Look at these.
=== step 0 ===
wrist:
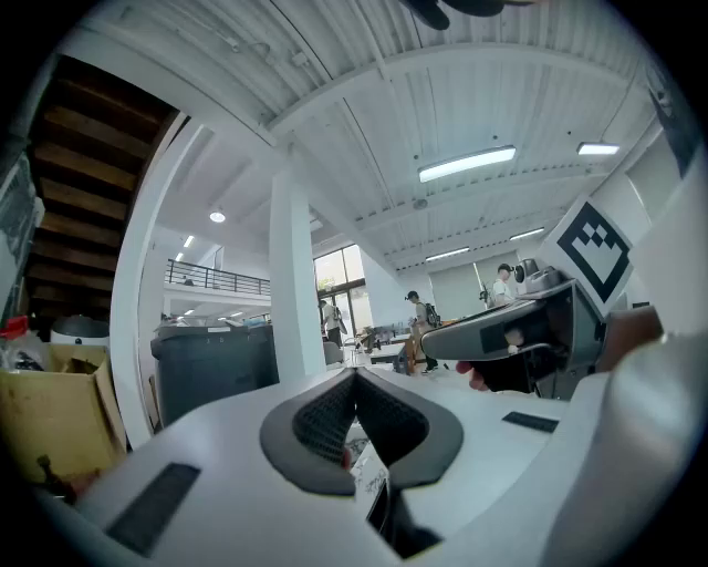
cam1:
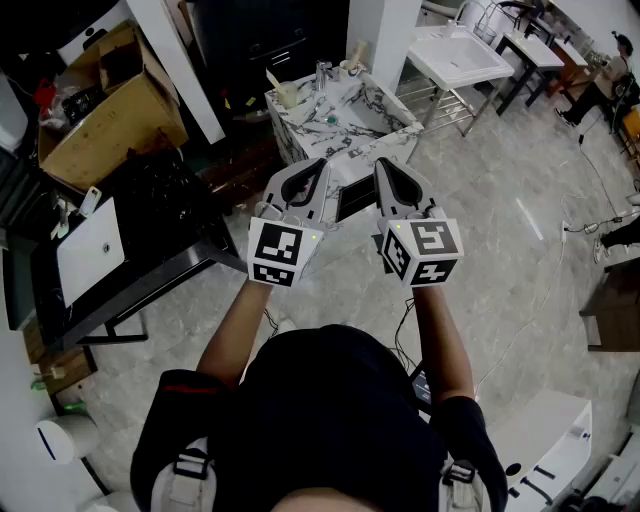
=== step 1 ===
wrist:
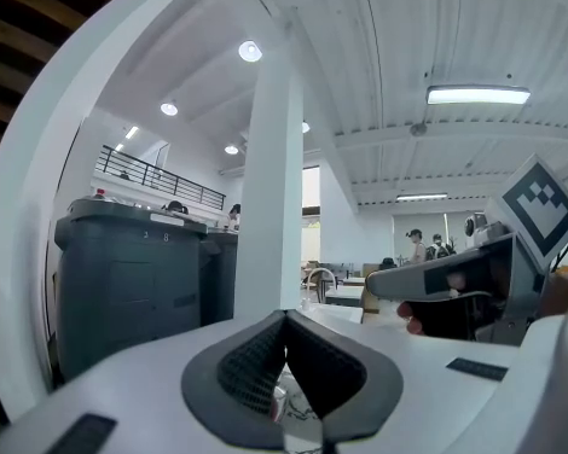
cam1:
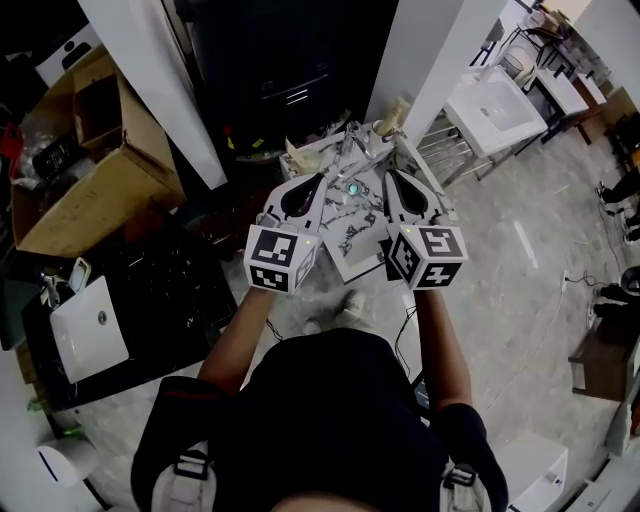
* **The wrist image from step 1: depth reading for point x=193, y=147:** 18.9 feet
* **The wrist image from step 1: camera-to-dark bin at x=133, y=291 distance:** 1.5 feet
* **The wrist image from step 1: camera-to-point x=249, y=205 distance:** 2.7 feet
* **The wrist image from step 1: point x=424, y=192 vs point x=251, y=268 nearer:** Point x=251, y=268
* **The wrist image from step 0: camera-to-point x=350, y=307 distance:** 19.9 feet
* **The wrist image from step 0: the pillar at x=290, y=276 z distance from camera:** 3.2 feet
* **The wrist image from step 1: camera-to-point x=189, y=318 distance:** 2.2 feet
